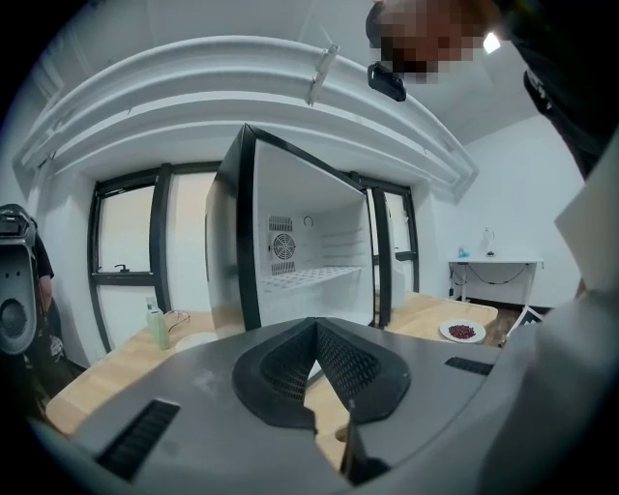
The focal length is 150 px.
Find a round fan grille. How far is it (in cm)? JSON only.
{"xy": [284, 247], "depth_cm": 44.6}
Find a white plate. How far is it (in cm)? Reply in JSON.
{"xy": [196, 339], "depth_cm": 37.0}
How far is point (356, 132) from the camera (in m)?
1.021
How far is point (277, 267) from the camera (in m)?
0.434
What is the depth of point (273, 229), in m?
0.436
